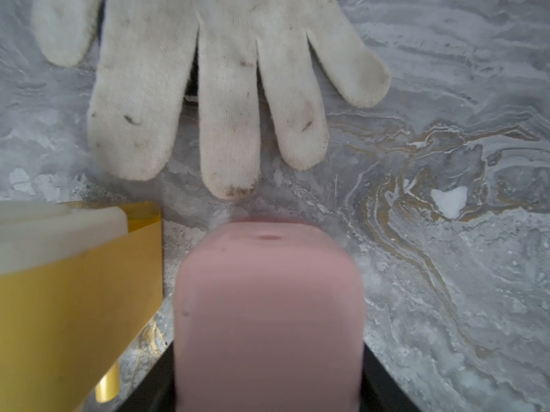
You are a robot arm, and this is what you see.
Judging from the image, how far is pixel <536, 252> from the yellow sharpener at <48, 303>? Around 24.2 cm
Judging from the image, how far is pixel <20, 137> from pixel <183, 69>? Around 10.6 cm
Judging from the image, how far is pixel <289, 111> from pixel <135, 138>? Around 7.6 cm
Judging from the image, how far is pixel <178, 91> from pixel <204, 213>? Around 6.2 cm
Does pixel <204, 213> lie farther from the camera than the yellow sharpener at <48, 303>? Yes
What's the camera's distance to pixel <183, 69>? Around 10.8 cm
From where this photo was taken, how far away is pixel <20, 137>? Around 12.7 cm
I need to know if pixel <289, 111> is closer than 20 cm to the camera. Yes
